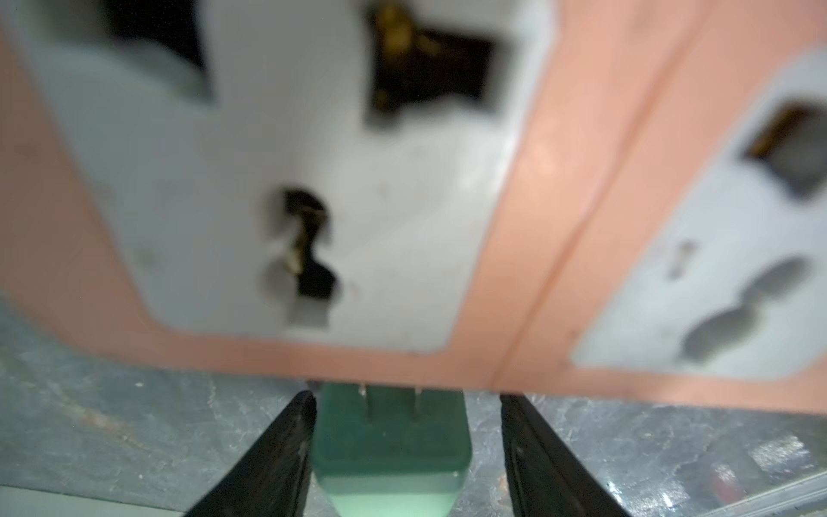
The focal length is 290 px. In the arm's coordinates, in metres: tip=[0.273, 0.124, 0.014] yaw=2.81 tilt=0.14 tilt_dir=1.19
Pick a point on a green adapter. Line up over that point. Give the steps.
Green adapter: at (390, 446)
Spot straight below the gripper: (408, 415)
Error right in the picture ≈ -0.004 m
Error up in the picture ≈ 0.018 m (measured in the arm's xy plane; from this camera angle, the point appears below the landing spot)
Picture right, in the arm's axes = (cos(yaw), sin(yaw)) = (cos(2.81), sin(2.81)) = (-0.946, 0.326)
Picture up, in the arm's axes = (-sin(yaw), cos(yaw)) = (-0.326, -0.946)
Move = error right · picture right + error up · picture up = -0.004 · (-0.946, 0.326) + 0.018 · (-0.326, -0.946) = (-0.002, -0.018) m
Target = tip + move = (0.273, 0.124) + (-0.002, -0.018) = (0.271, 0.106) m
Distance to move = √((-0.002)² + (-0.018)²) = 0.018 m
Lined up already (within 0.02 m)? 0.018 < 0.02, so yes
